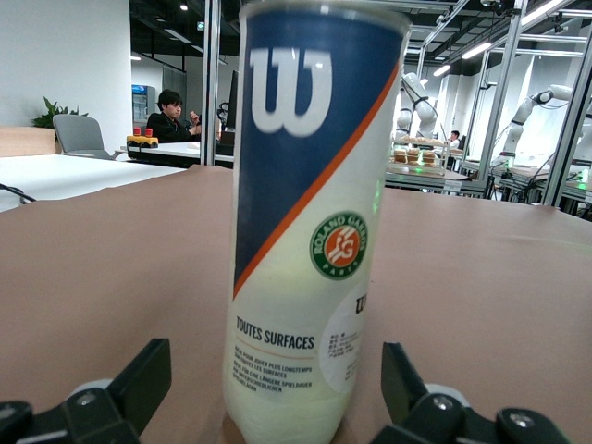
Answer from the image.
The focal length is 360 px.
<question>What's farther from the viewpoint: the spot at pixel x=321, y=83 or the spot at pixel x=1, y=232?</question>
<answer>the spot at pixel x=1, y=232</answer>
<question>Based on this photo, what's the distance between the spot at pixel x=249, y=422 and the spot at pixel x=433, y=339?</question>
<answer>approximately 19.6 centimeters</answer>
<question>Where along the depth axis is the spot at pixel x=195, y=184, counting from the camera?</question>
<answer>approximately 93.5 centimeters</answer>
